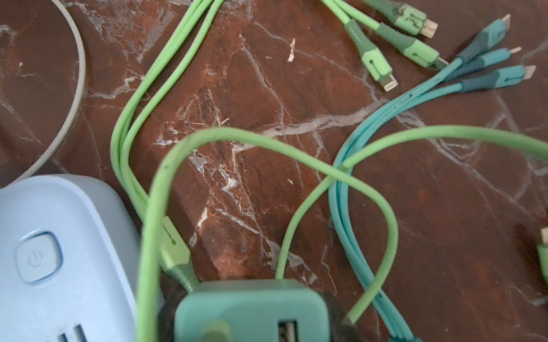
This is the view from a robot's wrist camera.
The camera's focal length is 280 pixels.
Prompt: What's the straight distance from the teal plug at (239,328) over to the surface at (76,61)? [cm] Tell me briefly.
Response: Roughly 14.4 cm in a straight line.

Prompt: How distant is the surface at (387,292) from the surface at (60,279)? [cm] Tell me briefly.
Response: 14.2 cm

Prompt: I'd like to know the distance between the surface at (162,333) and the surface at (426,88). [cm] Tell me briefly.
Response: Looks like 14.3 cm.

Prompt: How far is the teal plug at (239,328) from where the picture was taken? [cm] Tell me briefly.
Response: About 7.6 cm from the camera.

